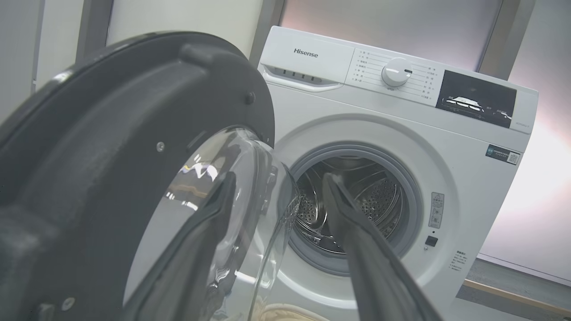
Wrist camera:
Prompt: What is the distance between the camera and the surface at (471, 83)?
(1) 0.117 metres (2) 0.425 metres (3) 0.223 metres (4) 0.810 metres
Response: 2

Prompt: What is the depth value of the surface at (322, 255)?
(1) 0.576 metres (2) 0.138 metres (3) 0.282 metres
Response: 1

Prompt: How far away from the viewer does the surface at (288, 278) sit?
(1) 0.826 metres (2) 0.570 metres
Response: 2

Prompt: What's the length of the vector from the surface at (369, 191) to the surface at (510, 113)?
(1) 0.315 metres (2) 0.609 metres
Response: 1

